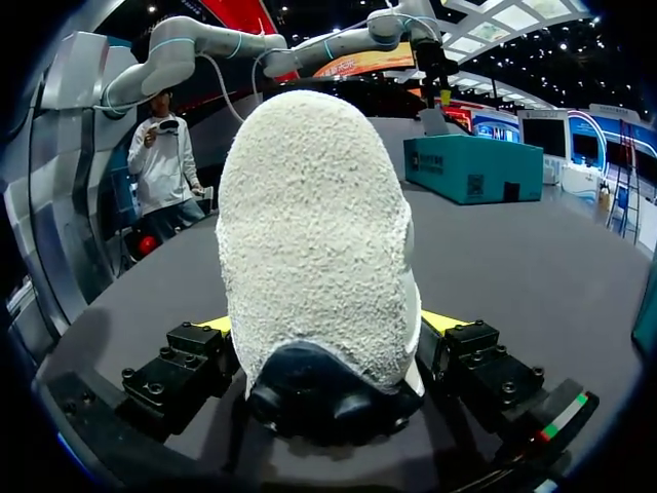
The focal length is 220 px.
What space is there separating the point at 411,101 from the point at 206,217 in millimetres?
2740

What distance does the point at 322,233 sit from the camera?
1.84 inches

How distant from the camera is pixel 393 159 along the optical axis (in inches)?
97.41

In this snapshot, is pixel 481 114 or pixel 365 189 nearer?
pixel 365 189

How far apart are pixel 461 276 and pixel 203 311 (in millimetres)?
238

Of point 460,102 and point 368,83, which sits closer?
point 368,83

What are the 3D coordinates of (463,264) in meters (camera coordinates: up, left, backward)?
(-0.029, -0.134, -0.194)

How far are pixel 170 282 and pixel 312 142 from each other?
26.8 centimetres

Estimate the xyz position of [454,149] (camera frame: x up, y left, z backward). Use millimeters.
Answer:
(176, -245, -368)

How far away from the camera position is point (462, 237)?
0.250 metres

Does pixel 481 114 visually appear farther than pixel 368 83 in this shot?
Yes

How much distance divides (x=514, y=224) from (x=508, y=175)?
0.550ft

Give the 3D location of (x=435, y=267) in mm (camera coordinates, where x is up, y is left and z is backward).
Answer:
(-31, -101, -197)

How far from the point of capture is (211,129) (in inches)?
89.07

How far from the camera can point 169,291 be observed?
0.194m

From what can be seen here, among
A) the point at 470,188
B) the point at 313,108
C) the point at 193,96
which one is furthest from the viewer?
the point at 193,96

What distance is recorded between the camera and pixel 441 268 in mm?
193

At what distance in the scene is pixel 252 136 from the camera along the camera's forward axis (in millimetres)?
45

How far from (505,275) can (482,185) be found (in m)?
0.284

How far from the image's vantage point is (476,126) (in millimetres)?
4969

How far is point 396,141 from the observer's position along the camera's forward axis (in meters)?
2.380

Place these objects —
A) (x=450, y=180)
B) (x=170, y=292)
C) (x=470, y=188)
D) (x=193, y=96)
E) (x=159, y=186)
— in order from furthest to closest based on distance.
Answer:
(x=193, y=96)
(x=159, y=186)
(x=450, y=180)
(x=470, y=188)
(x=170, y=292)

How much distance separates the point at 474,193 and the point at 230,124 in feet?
9.159
